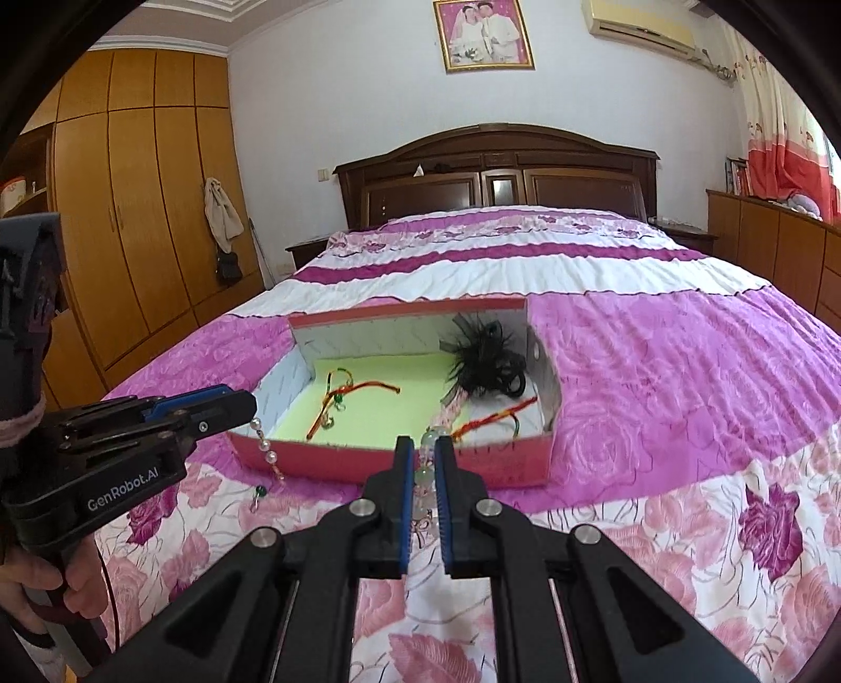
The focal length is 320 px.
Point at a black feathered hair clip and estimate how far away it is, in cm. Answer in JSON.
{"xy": [486, 366], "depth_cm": 29.3}
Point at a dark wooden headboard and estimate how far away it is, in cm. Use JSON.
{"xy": [486, 164], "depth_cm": 163.0}
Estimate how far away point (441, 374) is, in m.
0.348
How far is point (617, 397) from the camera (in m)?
0.261
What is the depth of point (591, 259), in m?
0.709
